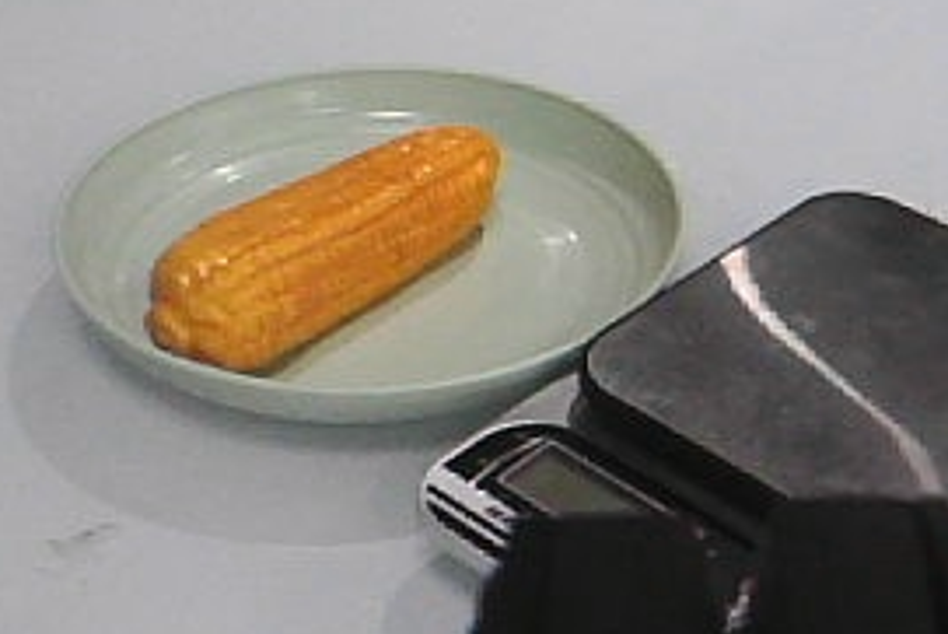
Prompt: Suppose another picture is butted against this photo's right edge. Is the corn seen at (288,264) nearer that shared border than the opposite edge?
Response: no

Prompt: When adding a border on one side to centre the corn seen at (288,264), which side gets the border, left or right?
Response: left

